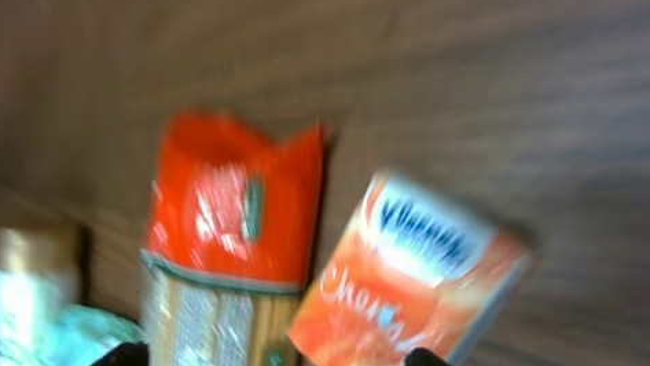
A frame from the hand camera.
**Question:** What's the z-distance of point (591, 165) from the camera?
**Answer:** 142 millimetres

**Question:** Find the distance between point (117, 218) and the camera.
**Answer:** 257 millimetres

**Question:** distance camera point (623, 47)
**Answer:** 141 millimetres

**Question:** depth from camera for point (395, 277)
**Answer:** 139 millimetres

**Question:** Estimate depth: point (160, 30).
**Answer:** 246 millimetres

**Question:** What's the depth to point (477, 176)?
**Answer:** 158 millimetres

